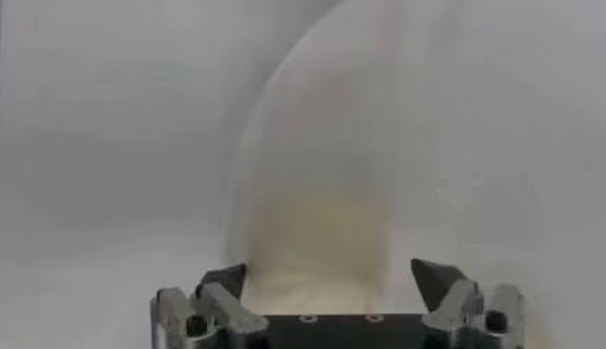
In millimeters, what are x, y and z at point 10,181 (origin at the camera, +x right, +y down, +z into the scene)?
(-157, 4, 246)

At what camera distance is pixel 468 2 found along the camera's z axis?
0.261m

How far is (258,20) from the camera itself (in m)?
0.259

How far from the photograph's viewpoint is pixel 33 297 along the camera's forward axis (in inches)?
9.94

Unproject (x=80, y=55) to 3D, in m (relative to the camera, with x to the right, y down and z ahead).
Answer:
(-0.120, -0.064, 0.246)

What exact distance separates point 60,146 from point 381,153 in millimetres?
179

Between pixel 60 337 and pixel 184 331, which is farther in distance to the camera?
pixel 60 337

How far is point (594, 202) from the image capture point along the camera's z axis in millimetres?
293

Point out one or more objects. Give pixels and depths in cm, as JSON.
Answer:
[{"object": "plate", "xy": [528, 113], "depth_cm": 28.2}]

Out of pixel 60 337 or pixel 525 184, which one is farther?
pixel 525 184

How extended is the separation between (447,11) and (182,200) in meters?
0.187

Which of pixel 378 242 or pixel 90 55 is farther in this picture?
pixel 378 242

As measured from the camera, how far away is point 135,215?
25.7 cm

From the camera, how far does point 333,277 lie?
26.7 cm

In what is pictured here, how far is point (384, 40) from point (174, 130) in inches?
5.06

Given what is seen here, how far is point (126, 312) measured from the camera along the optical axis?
10.25 inches

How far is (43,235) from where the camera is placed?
251mm

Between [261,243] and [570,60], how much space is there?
0.220 metres
